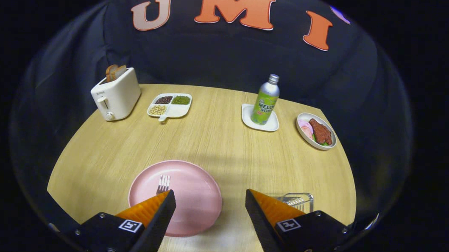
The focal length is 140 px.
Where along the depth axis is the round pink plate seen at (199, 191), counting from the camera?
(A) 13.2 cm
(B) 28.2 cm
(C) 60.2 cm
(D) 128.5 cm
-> B
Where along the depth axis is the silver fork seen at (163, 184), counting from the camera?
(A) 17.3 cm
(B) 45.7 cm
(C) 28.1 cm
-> C
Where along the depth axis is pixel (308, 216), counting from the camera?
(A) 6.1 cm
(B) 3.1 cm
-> A
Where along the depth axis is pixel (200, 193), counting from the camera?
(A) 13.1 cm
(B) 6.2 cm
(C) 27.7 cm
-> C
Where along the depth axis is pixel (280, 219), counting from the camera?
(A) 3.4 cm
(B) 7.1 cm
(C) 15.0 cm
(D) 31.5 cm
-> B
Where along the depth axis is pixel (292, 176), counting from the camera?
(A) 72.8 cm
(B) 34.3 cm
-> B
